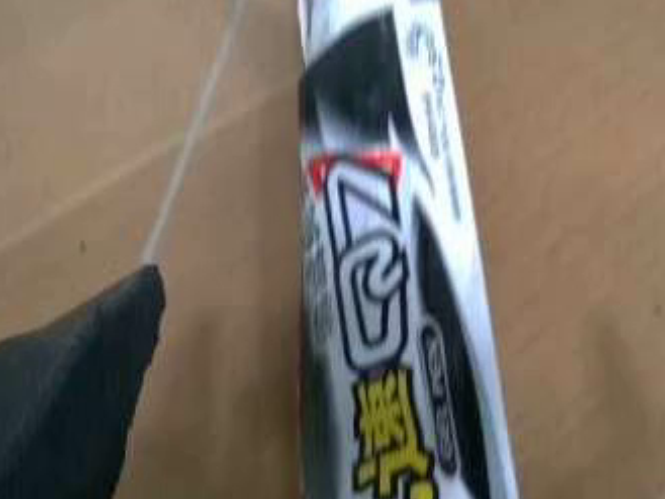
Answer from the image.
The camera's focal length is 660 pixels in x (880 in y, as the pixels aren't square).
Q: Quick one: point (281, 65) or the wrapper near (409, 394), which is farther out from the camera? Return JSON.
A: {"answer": "point (281, 65)"}
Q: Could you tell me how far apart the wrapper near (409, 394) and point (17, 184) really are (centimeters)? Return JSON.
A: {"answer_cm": 13.7}
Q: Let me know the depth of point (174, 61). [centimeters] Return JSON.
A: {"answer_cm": 21.8}
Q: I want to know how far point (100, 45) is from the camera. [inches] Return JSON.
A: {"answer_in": 8.8}
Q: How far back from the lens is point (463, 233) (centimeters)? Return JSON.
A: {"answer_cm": 14.7}
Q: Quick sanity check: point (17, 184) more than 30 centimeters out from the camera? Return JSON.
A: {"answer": false}
